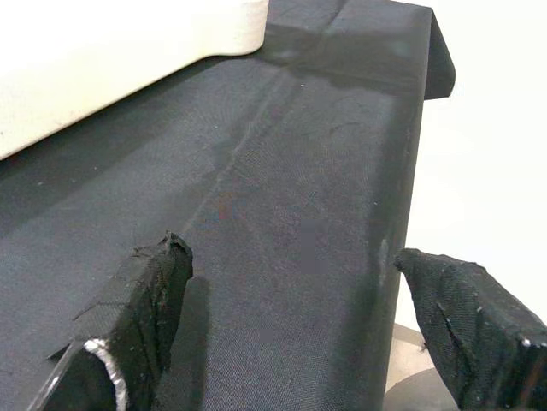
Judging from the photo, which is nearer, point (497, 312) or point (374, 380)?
point (497, 312)

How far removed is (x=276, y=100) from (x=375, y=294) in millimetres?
162

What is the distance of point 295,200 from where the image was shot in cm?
18.3

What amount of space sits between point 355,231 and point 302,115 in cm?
10.7

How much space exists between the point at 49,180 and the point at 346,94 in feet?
0.69

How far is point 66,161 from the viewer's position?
0.624 ft

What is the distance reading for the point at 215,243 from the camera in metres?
0.16

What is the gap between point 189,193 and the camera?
0.18 m

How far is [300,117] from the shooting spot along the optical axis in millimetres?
241

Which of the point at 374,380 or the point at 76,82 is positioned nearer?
the point at 374,380

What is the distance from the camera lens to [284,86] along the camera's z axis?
26.9 cm

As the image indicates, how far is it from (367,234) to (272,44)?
22.4cm

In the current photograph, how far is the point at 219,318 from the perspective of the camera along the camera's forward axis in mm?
133

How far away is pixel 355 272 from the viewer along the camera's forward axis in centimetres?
15.4

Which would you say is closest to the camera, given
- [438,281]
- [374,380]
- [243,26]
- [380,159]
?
[438,281]

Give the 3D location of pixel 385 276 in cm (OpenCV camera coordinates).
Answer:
(4.9, 3.2, 15.5)

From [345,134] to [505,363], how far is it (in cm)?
18.6

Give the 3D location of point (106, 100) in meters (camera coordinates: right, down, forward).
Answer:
(-0.108, -0.067, 0.217)

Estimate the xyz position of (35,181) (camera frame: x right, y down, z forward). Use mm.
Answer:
(-126, -13, 178)

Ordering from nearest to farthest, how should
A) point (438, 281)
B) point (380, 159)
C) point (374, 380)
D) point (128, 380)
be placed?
1. point (128, 380)
2. point (438, 281)
3. point (374, 380)
4. point (380, 159)

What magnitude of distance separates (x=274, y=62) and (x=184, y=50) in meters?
0.08

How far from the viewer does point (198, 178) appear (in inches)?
7.44

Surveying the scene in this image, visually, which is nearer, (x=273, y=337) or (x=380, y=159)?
(x=273, y=337)
